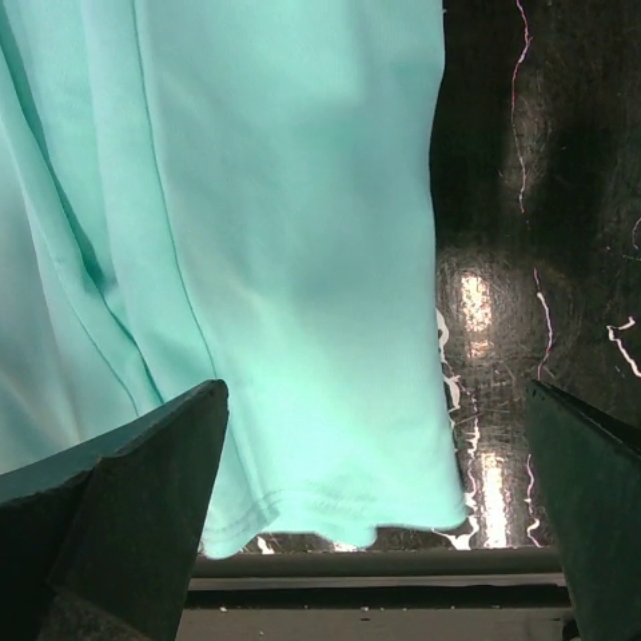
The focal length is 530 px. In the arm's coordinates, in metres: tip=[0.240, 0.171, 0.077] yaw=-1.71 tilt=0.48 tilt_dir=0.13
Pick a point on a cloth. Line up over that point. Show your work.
Cloth: pixel (188, 183)
Spot straight below the gripper: (394, 320)
Gap right in the picture ≈ -0.074 m
Gap up in the picture ≈ 0.050 m
Picture right, in the arm's axes = (cos(yaw), sin(yaw)) = (cos(-1.71), sin(-1.71)) = (-0.139, -0.990)
Picture up, in the arm's axes = (-sin(yaw), cos(yaw)) = (0.990, -0.139)
Move = gap right · picture right + gap up · picture up = -0.074 · (-0.139, -0.990) + 0.050 · (0.990, -0.139) = (0.060, 0.066) m
Goal = tip + move = (0.240, 0.171) + (0.060, 0.066) = (0.300, 0.237) m
Length of the move = √(0.060² + 0.066²) = 0.089 m
Lined up to begin with (within 0.02 m)? 0.089 ≥ 0.02, so no
